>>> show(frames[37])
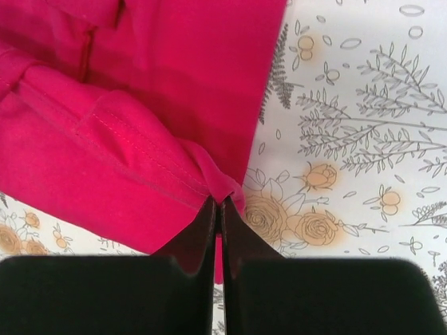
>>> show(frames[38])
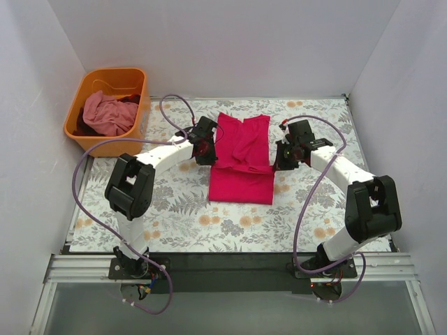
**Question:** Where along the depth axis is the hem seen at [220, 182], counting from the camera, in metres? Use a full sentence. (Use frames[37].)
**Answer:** Along the camera's viewing axis, the hem seen at [220, 182] is 0.161 meters out.

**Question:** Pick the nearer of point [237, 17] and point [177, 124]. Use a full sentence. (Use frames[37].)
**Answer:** Of the two, point [237, 17] and point [177, 124], the one nearest the camera is point [237, 17].

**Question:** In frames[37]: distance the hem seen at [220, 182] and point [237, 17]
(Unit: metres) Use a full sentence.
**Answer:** distance from the hem seen at [220, 182] to point [237, 17] is roughly 0.100 meters

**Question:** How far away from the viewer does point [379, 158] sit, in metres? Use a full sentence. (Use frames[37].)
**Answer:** The distance from the camera to point [379, 158] comes out to 0.190 meters.

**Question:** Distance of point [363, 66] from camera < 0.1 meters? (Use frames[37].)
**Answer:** No.

